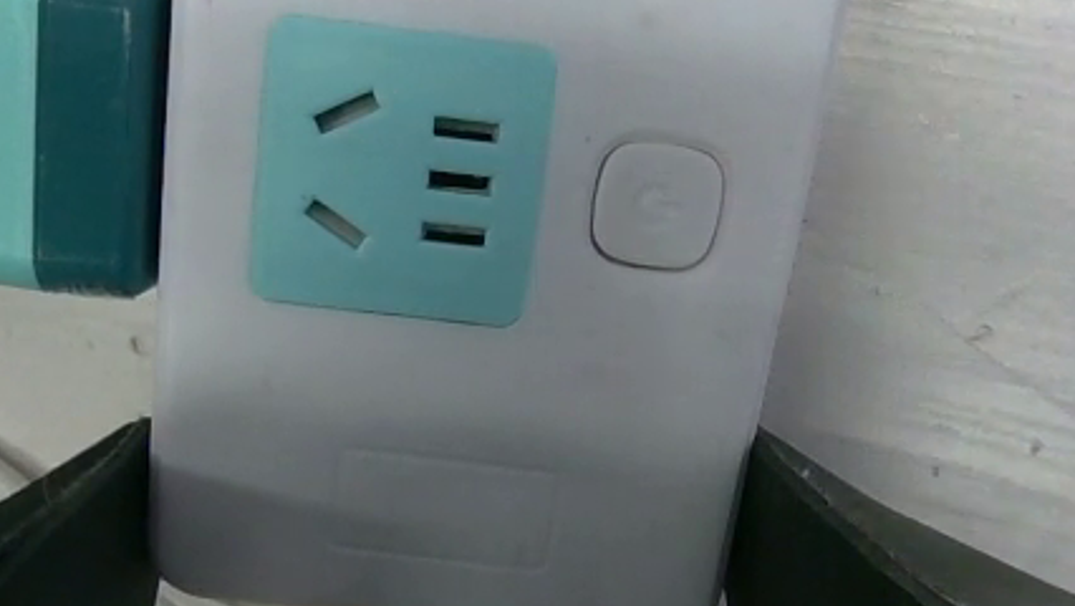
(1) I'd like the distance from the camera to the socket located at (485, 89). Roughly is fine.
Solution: 11 cm
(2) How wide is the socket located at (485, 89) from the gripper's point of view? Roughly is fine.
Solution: 3 cm
